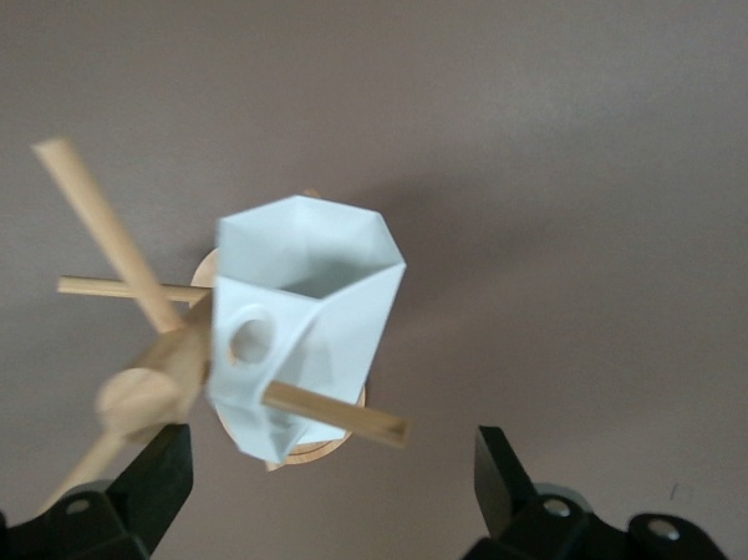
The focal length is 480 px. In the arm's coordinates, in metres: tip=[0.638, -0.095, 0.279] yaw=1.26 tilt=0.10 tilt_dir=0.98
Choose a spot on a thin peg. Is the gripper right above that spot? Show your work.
Thin peg: pixel (336, 415)
Going straight down, the gripper lands at: (329, 401)
Error right in the picture ≈ 0.002 m
Error up in the picture ≈ 0.013 m (as if seen from straight overhead; perspective puts the point's pixel below the landing spot)
Picture right, in the arm's axes = (cos(yaw), sin(yaw)) = (cos(1.26), sin(1.26)) = (0.306, 0.952)
Picture up, in the arm's axes = (-sin(yaw), cos(yaw)) = (-0.952, 0.306)
Move = error right · picture right + error up · picture up = 0.002 · (0.306, 0.952) + 0.013 · (-0.952, 0.306) = (-0.012, 0.006) m
Goal = tip + move = (0.638, -0.095) + (-0.012, 0.006) = (0.626, -0.089) m
Length of the move = √((-0.012)² + 0.006²) = 0.013 m
Lined up (within 0.02 m)? 0.013 < 0.02, so yes
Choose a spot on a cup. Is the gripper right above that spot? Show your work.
Cup: pixel (304, 311)
Going straight down, the gripper lands at: (329, 401)
Error right in the picture ≈ -0.008 m
Error up in the picture ≈ 0.046 m
Picture right, in the arm's axes = (cos(yaw), sin(yaw)) = (cos(1.26), sin(1.26)) = (0.306, 0.952)
Picture up, in the arm's axes = (-sin(yaw), cos(yaw)) = (-0.952, 0.306)
Move = error right · picture right + error up · picture up = -0.008 · (0.306, 0.952) + 0.046 · (-0.952, 0.306) = (-0.046, 0.006) m
Goal = tip + move = (0.638, -0.095) + (-0.046, 0.006) = (0.592, -0.089) m
Length of the move = √((-0.046)² + 0.006²) = 0.046 m
Lined up (within 0.02 m)? 0.046 ≥ 0.02, so no
